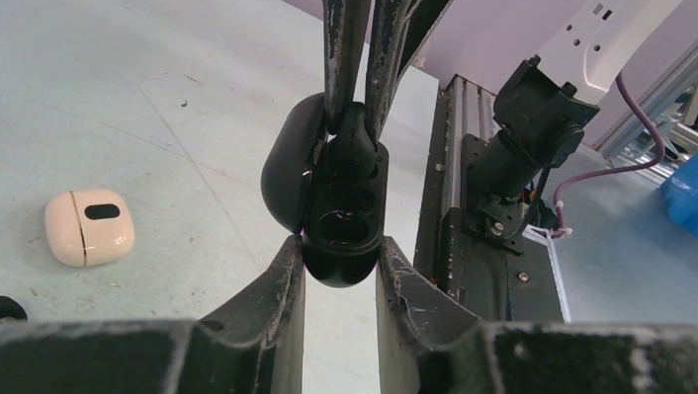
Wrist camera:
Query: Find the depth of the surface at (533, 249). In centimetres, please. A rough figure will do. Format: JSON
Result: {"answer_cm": 45}
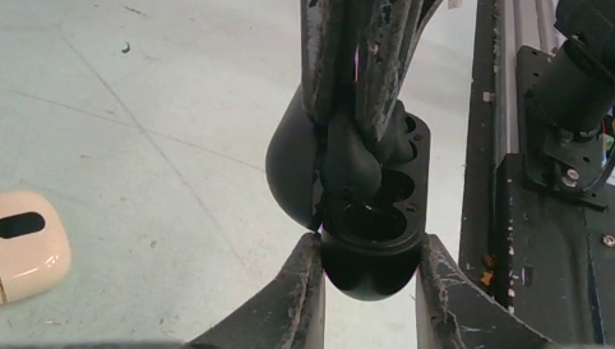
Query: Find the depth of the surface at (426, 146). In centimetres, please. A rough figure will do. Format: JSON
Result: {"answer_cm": 14}
